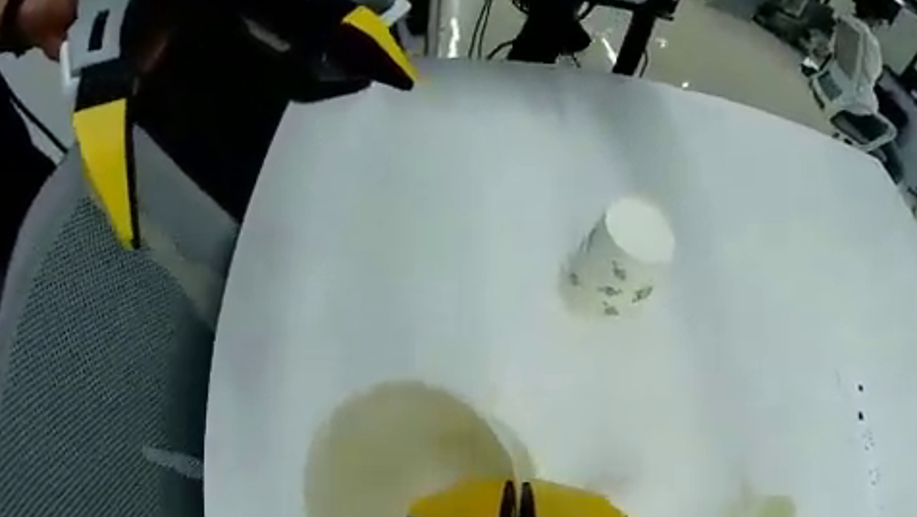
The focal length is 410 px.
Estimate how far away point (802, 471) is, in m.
0.268
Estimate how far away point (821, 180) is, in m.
0.515
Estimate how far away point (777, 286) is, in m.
0.367
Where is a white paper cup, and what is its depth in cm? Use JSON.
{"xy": [613, 274], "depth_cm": 25.6}
